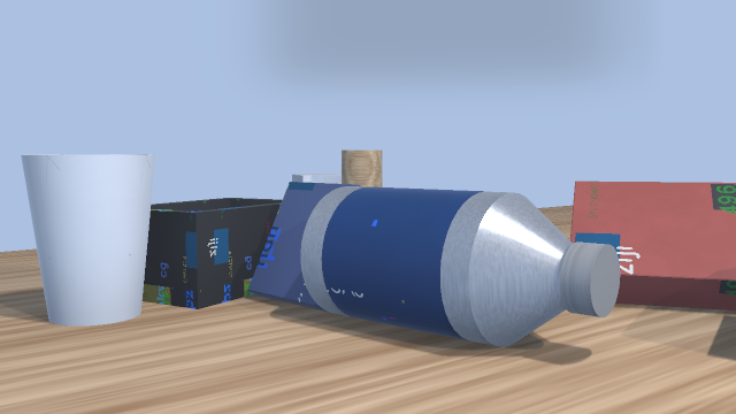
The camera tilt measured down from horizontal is 4 deg.
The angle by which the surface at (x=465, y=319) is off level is 58 deg.
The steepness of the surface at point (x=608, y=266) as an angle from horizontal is 90 deg.
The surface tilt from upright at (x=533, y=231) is 44 deg.
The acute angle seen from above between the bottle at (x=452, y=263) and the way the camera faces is 49 deg.
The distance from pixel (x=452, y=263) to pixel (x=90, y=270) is 19 centimeters.
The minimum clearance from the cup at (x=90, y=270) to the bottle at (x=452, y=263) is 9 centimeters.
